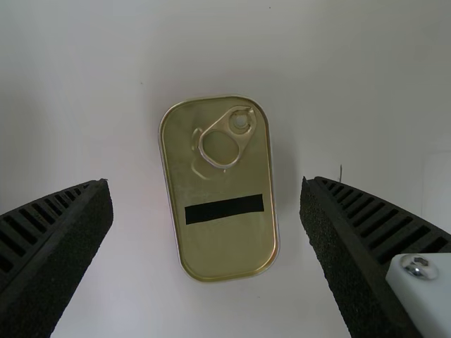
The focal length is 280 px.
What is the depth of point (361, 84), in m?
0.191
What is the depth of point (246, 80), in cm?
18.1
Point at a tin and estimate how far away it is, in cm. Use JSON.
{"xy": [221, 247], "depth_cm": 15.4}
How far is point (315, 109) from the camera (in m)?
0.191
